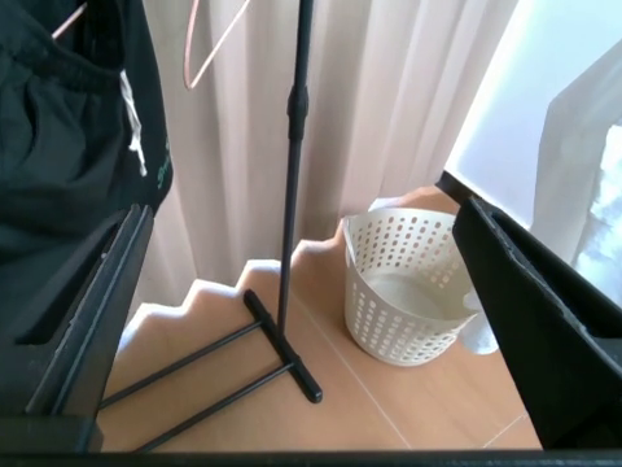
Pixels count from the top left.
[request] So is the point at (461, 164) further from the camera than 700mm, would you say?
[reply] Yes
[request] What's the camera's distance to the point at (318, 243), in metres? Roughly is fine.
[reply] 1.60m or so.
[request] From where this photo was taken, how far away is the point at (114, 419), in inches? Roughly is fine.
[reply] Close to 43in.
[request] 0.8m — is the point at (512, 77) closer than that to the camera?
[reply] No
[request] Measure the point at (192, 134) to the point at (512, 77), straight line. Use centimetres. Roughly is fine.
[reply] They're about 108cm apart.
